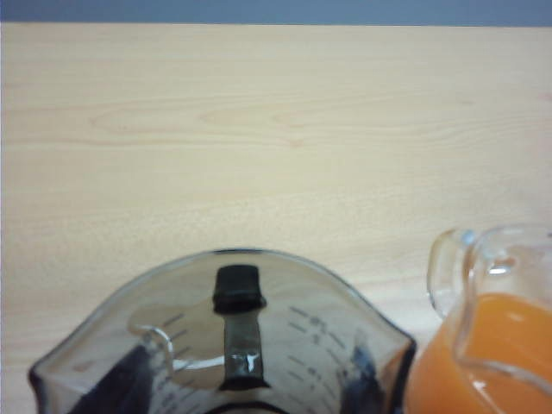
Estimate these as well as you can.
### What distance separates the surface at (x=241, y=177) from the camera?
Roughly 22 centimetres.

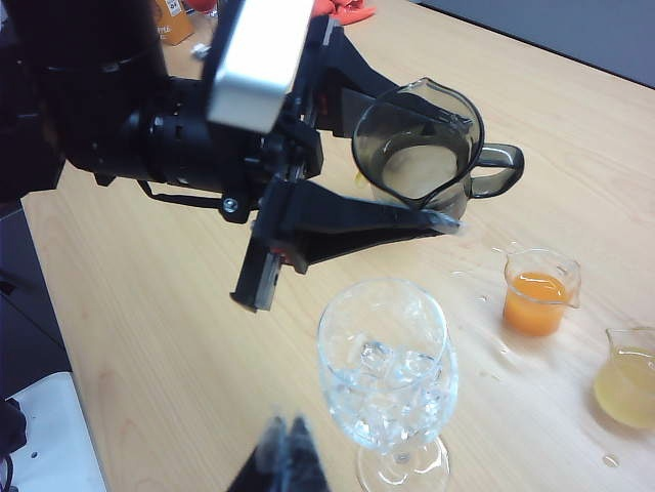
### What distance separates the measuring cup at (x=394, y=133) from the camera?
Roughly 23 centimetres.

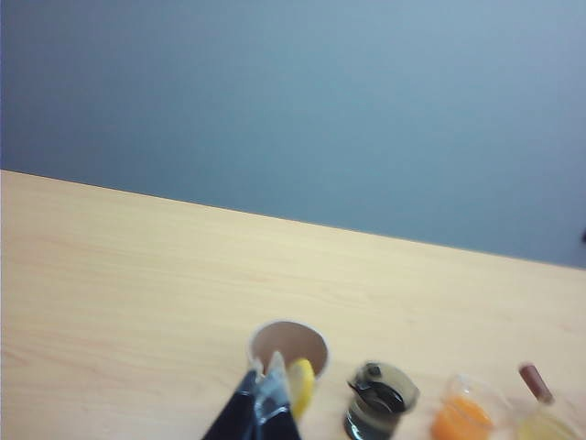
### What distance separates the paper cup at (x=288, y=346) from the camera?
Roughly 39 centimetres.

